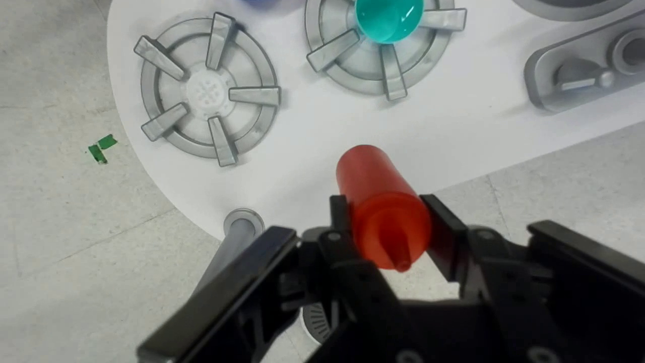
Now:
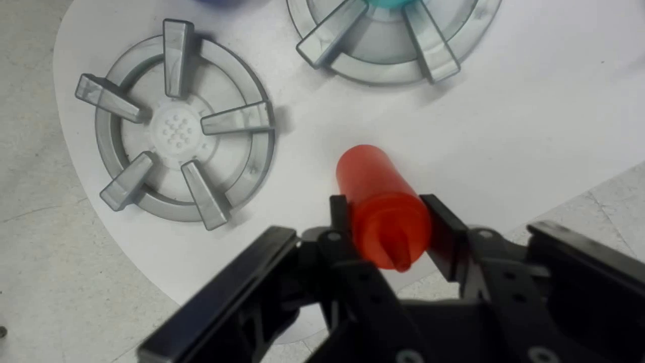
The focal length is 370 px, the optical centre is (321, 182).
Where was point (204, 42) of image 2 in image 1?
[239, 32]
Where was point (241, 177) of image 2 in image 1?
[249, 133]
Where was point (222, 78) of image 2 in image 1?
[246, 60]
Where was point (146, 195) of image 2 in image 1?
[174, 133]
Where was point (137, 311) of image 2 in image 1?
[96, 216]
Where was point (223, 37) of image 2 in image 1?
[252, 29]
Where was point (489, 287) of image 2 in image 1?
on the gripper
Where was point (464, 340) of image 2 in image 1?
on the gripper
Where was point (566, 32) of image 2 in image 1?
[474, 83]
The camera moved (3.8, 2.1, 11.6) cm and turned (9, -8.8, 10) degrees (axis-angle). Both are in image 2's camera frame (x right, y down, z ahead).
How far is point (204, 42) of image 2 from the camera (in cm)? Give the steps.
In image 1: (239, 32)
Lens distortion: small
With the camera's turn undone = (239, 32) rotated by (-9, 8.8, -10) degrees = (281, 109)
Disparity in x = 281 - 204 = 77 px
Pixels from centre = 281 - 321 = -40 px
Depth = (focal length * move right - pixels from centre * move ahead) / disparity = (370 * 3.8 - (-40) * 11.6) / 77 = (1406 - (-464)) / 77 = 1870 / 77 = 24.3 cm
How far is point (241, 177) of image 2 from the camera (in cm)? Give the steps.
In image 1: (249, 133)
Lens distortion: small
With the camera's turn undone = (249, 133) rotated by (-9, 8.8, -10) degrees = (305, 200)
Disparity in x = 305 - 241 = 64 px
Pixels from centre = 305 - 321 = -16 px
Depth = (focal length * move right - pixels from centre * move ahead) / disparity = (370 * 3.8 - (-16) * 11.6) / 64 = (1406 - (-185.6)) / 64 = 1591.6 / 64 = 24.9 cm
